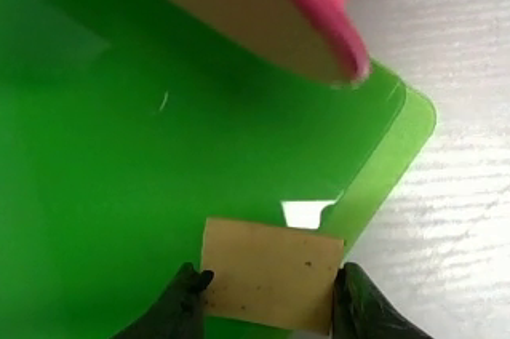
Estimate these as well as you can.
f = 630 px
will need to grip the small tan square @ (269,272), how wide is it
About 2.9 cm.

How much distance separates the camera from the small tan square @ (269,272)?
About 13.5 cm.

